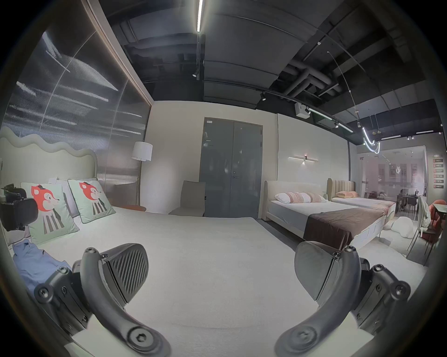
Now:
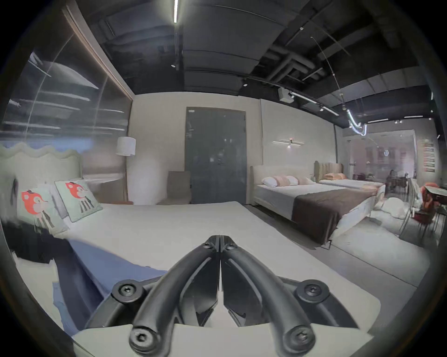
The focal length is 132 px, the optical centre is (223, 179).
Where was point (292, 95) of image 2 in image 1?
[309, 111]
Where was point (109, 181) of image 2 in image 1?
[123, 183]
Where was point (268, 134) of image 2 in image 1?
[283, 149]
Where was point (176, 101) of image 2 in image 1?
[195, 111]
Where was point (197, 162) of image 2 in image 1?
[211, 173]
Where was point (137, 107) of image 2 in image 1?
[156, 113]
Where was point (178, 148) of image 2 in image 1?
[194, 158]
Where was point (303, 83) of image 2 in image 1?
[319, 99]
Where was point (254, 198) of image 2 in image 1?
[267, 213]
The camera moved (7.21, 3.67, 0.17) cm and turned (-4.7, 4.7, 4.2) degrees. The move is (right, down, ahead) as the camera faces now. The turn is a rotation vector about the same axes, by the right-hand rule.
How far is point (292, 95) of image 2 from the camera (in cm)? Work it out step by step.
Same point in image 1: (309, 111)
Lens distortion: too large to triangulate
Depth by eye ~ 239.6 cm
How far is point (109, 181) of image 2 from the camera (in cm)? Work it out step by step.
Same point in image 1: (123, 183)
Lens distortion: too large to triangulate
Depth by eye ~ 180.5 cm
